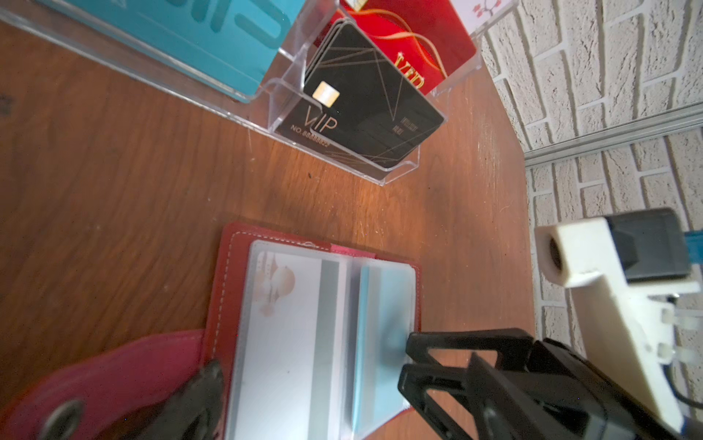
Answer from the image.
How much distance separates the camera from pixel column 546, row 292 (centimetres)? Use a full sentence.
Seen from the camera, pixel column 546, row 292 lies at a depth of 57.9 centimetres.
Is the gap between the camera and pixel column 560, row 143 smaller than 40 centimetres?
No.
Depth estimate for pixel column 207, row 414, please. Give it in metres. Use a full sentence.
The z-distance from the camera to pixel column 207, row 414 is 0.082 metres.
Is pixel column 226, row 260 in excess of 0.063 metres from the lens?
Yes.
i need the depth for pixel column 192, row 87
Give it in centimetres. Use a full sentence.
Relative to the camera, pixel column 192, row 87 sits at a depth of 10.3 centimetres.
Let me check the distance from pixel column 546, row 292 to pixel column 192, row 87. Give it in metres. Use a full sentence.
Measured in 3D, the distance from pixel column 546, row 292 to pixel column 192, row 87 is 0.746 metres.
